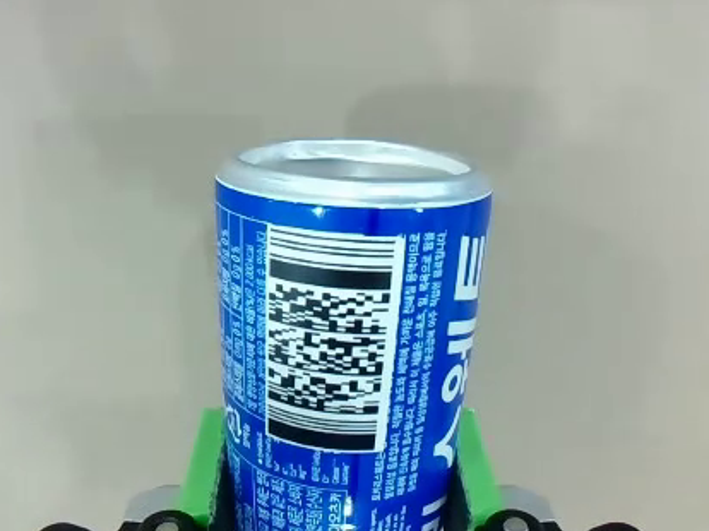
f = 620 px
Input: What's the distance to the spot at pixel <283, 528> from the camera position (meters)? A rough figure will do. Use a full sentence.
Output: The spot at pixel <283, 528> sits 0.11 m from the camera.
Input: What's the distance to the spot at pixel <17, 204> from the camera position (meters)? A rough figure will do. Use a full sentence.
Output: The spot at pixel <17, 204> sits 0.17 m from the camera.
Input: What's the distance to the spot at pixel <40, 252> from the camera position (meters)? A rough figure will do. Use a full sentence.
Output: The spot at pixel <40, 252> sits 0.18 m from the camera.
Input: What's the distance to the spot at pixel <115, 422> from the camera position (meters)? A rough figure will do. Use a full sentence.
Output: The spot at pixel <115, 422> sits 0.20 m from the camera.
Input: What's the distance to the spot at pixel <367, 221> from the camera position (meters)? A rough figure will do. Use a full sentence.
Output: The spot at pixel <367, 221> sits 0.10 m from the camera.
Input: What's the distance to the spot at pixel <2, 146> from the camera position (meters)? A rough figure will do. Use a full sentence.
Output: The spot at pixel <2, 146> sits 0.16 m from the camera.
